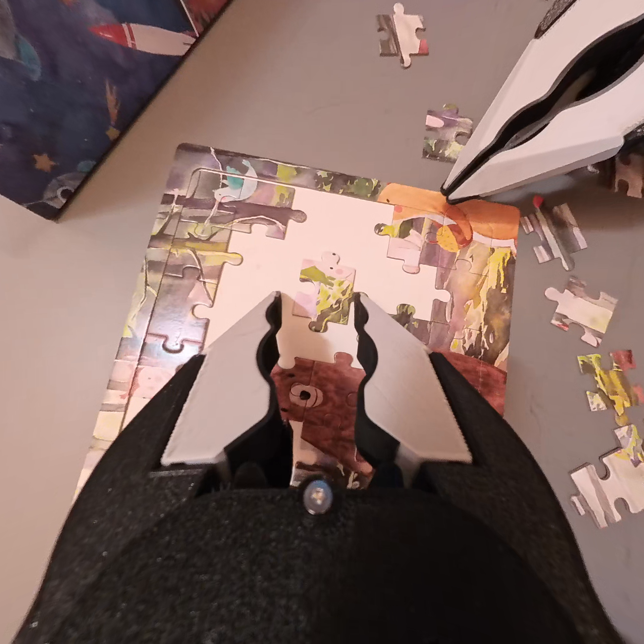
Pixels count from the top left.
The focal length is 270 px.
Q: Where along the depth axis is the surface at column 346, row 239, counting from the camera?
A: approximately 0.163 m
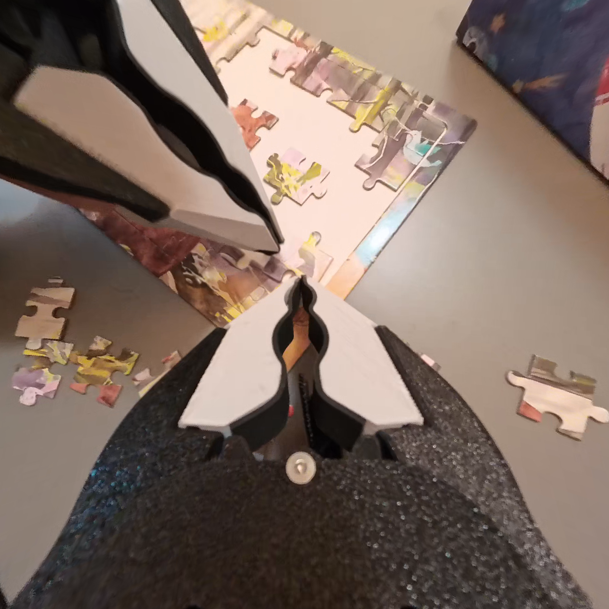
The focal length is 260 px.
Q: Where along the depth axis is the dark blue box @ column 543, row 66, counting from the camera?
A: approximately 0.158 m
